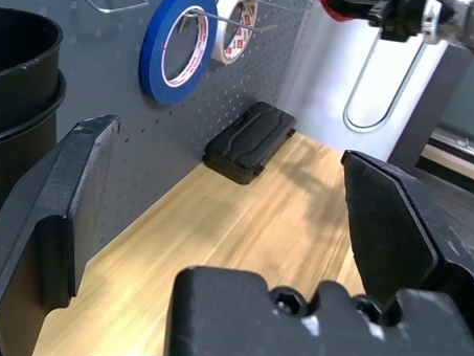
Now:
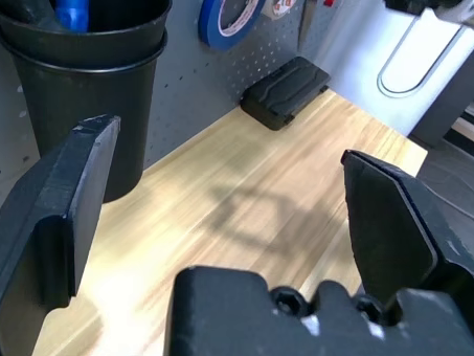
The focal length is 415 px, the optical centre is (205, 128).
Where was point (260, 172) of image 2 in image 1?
[233, 235]
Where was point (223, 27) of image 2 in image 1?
[169, 77]
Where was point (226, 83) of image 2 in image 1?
[183, 139]
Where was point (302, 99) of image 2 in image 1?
[270, 147]
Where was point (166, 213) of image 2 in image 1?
[128, 303]
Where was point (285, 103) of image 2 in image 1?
[252, 153]
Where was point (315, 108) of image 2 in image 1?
[285, 154]
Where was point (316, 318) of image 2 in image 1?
on the gripper
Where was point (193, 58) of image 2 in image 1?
[138, 115]
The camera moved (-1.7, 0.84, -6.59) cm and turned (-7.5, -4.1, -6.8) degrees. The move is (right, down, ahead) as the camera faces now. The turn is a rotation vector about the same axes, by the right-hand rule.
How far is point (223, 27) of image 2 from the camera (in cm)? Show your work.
Same point in image 1: (169, 77)
Lens distortion: small
Without the rotation = (169, 77) rotated by (7.5, 4.1, 6.8) degrees = (208, 19)
Shift in x = 208 - 223 = -15 px
Pixels from centre = 208 - 205 = 3 px
Depth = (focal length · move right - pixels from centre · move ahead) / shift = (415 · (-1.7) - 3 · (-6.59)) / (-15) = (-705.5 - (-19.77)) / (-15) = -685.73 / (-15) = 45.7 cm
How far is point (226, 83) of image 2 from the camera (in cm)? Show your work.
Same point in image 1: (183, 139)
Lens distortion: small
Without the rotation = (183, 139) rotated by (7.5, 4.1, 6.8) degrees = (215, 84)
Shift in x = 215 - 226 = -11 px
Pixels from centre = 215 - 205 = 10 px
Depth = (focal length · move right - pixels from centre · move ahead) / shift = (415 · (-1.7) - 10 · (-6.59)) / (-11) = (-705.5 - (-65.9)) / (-11) = -639.6 / (-11) = 58.1 cm
